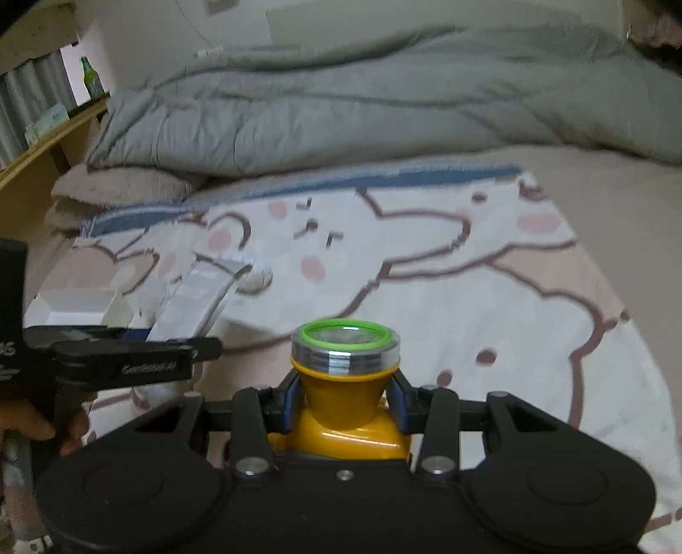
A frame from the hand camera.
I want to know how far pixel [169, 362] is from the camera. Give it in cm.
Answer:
roughly 15.7 cm
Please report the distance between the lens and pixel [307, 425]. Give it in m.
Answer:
roughly 0.108 m
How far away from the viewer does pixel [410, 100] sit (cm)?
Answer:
roughly 54.5 cm
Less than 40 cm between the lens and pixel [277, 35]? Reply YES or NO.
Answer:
NO
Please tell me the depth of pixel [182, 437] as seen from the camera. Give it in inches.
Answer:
roughly 2.4 in
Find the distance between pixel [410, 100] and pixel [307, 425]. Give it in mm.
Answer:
roughly 638 mm
